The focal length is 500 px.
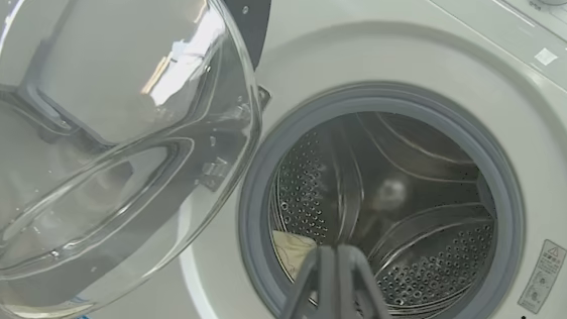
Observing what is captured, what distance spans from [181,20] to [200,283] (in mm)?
395

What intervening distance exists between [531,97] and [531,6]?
0.092 metres

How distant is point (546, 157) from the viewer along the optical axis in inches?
20.05

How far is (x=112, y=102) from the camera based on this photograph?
339 millimetres

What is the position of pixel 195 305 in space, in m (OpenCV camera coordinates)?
(-0.112, 0.188, 0.635)

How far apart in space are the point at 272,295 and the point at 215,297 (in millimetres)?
78

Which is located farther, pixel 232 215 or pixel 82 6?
pixel 232 215

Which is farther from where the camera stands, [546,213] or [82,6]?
[546,213]

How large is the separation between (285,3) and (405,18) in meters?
0.134

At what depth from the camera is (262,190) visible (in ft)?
2.007

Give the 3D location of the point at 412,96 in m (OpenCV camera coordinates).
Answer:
(0.144, -0.070, 0.549)

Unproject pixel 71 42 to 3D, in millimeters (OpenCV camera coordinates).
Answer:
(-127, -69, 311)

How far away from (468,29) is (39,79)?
1.309 ft

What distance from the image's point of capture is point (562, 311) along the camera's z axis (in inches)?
20.13

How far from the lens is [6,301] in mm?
326

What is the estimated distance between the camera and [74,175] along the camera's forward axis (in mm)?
346

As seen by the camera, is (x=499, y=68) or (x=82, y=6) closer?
(x=82, y=6)

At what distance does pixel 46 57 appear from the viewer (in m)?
0.305

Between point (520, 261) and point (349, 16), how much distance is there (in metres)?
0.333

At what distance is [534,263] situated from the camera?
52.3 cm

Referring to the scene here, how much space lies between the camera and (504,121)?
52.1 cm
